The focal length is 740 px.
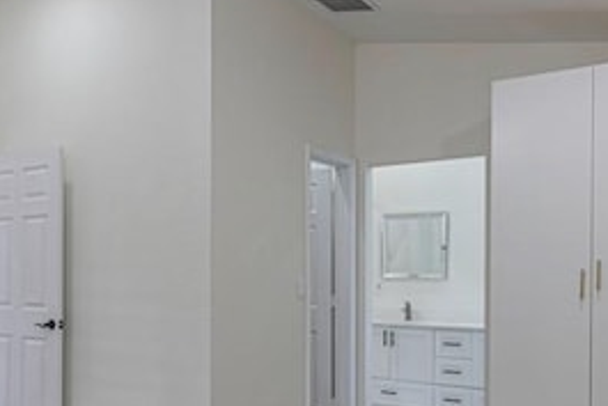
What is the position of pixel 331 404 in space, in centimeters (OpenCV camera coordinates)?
(20, 159, 582)

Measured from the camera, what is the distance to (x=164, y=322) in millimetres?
4329

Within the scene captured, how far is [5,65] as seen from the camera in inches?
201

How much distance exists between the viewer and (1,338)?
15.8 ft

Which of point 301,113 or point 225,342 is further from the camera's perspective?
point 301,113

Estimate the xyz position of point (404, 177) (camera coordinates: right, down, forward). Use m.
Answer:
(0.95, -0.22, 7.76)

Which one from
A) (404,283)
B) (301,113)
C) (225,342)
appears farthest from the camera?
(404,283)

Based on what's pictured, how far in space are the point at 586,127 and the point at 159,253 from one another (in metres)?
2.49

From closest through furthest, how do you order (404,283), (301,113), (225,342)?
1. (225,342)
2. (301,113)
3. (404,283)

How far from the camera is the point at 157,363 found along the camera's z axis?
4321 mm

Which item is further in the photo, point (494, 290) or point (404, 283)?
point (404, 283)

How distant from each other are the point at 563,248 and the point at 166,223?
7.44 feet

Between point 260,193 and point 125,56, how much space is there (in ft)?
3.98

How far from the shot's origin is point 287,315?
4.98 meters

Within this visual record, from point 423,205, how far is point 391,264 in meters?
0.66

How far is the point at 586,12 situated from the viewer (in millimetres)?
4930

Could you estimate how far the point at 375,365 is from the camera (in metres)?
7.19

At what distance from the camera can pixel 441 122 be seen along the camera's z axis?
19.0 feet

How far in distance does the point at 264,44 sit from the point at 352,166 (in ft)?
4.81

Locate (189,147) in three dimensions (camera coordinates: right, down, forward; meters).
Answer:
(-0.68, -0.32, 4.34)

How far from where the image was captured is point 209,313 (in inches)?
165

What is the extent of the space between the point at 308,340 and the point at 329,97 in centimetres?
179

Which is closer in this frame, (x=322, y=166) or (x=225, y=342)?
(x=225, y=342)
